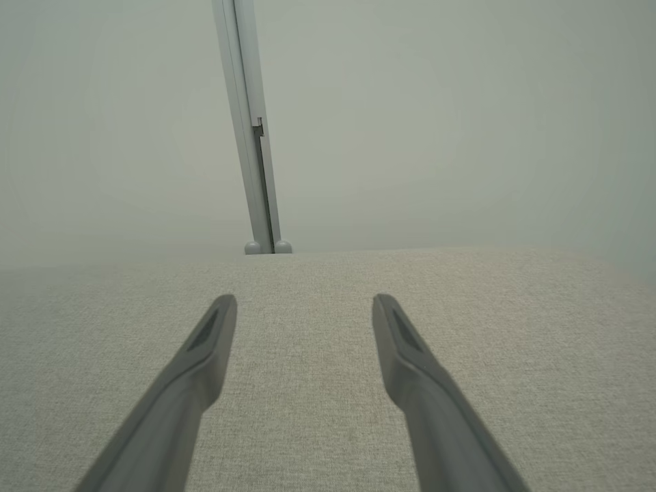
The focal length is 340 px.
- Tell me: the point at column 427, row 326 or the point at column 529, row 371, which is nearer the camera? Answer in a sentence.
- Depth-wise, of the point at column 427, row 326 and the point at column 529, row 371, the nearer is the point at column 529, row 371.
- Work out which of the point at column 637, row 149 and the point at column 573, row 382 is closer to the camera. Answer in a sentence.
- Between the point at column 637, row 149 and the point at column 573, row 382, the one that comes first in depth is the point at column 573, row 382.
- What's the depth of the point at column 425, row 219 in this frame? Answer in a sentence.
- From the lens, the point at column 425, row 219 is about 75.2 cm away.
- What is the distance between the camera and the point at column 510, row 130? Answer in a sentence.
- The point at column 510, row 130 appears at a camera distance of 67.0 cm.
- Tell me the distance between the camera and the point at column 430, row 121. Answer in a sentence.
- The picture puts the point at column 430, row 121 at a depth of 66.4 cm.
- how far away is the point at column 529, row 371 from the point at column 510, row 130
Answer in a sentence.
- As the crow flies, the point at column 510, row 130 to the point at column 529, row 371 is 55.4 cm.
